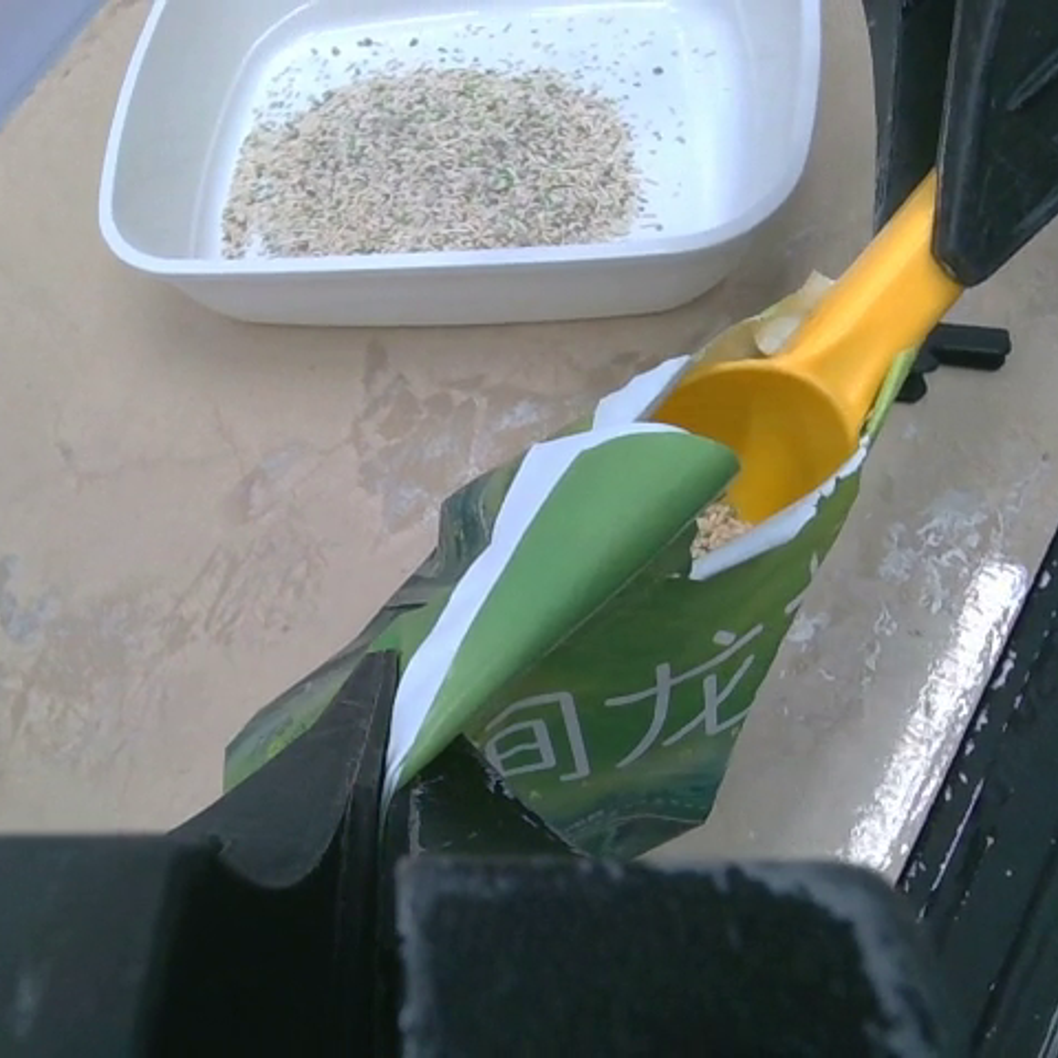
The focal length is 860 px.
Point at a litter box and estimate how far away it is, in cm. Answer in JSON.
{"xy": [710, 78], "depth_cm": 48.9}
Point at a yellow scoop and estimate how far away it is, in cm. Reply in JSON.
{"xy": [790, 413], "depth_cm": 20.3}
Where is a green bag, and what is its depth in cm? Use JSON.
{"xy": [563, 633], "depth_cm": 10.3}
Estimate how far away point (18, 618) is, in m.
0.461
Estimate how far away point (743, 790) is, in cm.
35.8
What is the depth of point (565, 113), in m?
0.498
